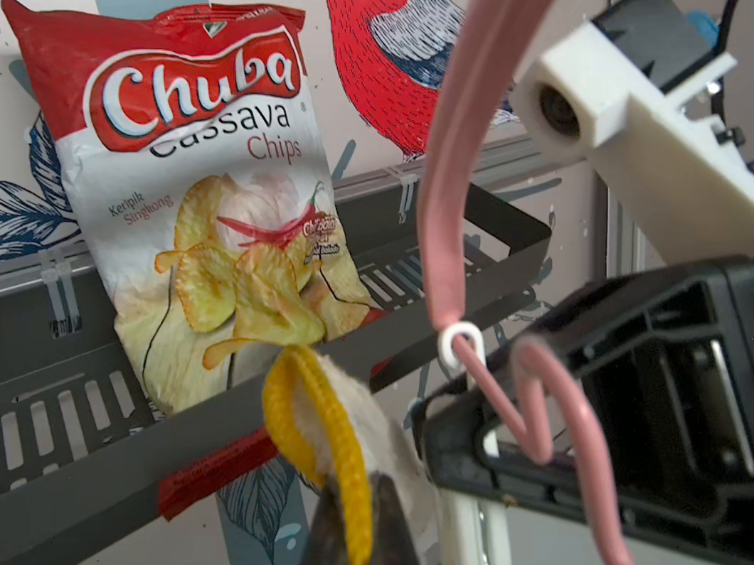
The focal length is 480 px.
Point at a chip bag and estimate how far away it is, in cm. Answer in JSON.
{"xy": [174, 98], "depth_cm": 27.5}
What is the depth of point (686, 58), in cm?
13.8
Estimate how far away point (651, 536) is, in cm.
11.0
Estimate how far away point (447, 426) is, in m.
0.124
